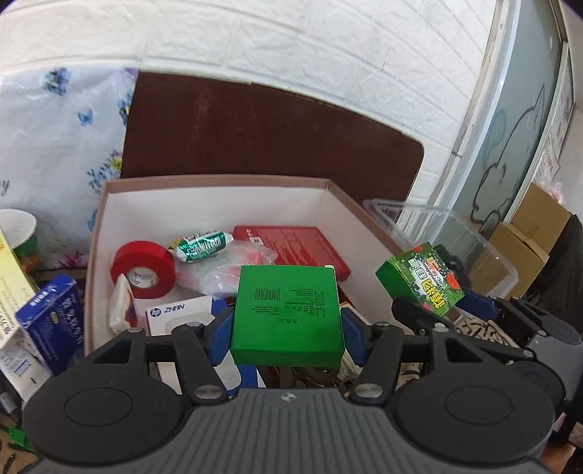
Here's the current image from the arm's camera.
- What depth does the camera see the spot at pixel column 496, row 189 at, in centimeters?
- 84.7 cm
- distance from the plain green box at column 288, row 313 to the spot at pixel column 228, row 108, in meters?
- 0.241 m
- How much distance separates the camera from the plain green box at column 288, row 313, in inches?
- 5.4 in
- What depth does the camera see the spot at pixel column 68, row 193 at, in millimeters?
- 229 mm
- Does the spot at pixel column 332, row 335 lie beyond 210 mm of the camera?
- no
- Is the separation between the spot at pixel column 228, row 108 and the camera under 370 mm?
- yes
